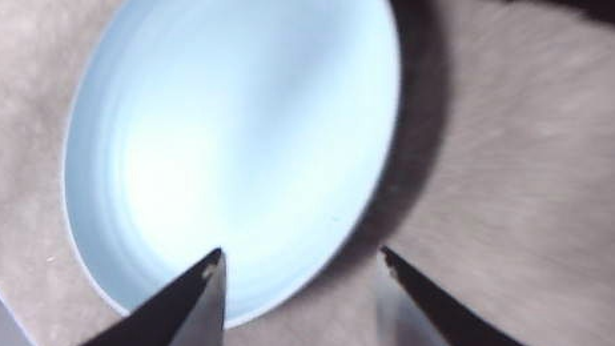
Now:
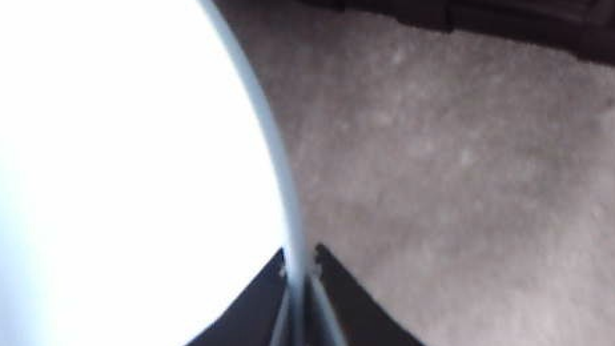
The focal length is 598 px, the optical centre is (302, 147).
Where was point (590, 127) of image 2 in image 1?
out of view
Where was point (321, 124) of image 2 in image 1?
[461, 126]
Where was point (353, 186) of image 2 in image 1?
[490, 202]
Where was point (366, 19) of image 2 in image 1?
[534, 13]
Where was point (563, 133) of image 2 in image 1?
out of view
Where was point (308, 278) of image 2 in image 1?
on the gripper
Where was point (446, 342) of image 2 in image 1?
out of view
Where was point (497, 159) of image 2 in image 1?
out of view
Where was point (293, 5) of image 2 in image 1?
out of view
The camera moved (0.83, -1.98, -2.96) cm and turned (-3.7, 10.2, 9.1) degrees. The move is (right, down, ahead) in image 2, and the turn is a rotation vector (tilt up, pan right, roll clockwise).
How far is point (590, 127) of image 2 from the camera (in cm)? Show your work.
Same point in image 1: out of view, so can't triangulate
Depth by eye ≈ 22.9 cm
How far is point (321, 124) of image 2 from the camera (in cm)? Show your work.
Same point in image 1: (461, 126)
Lens distortion: small
Corrected for the turn = (461, 126) rotated by (3.7, -10.2, -9.1) degrees = (344, 72)
Shift in y = 72 - 124 = -52 px
Pixels from centre = 72 - 147 = -75 px
Depth = (focal length · move down - pixels from centre · move ahead) / shift = (598 · (-1.98) - (-75) · (-2.96)) / (-52) = (-1184.04 - 222) / (-52) = -1406.04 / (-52) = 27.0 cm
